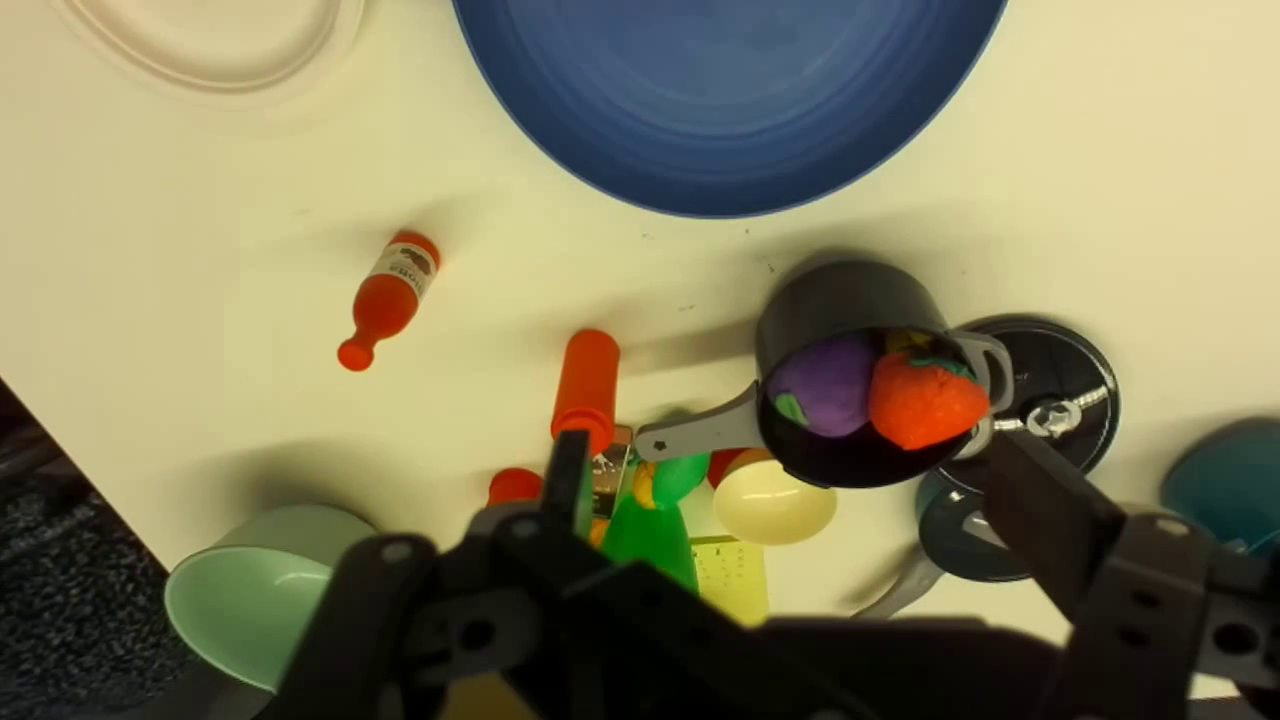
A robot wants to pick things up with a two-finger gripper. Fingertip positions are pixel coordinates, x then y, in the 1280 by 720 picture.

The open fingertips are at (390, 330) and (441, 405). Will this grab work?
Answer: No

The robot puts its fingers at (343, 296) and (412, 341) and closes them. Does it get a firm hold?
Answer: Yes

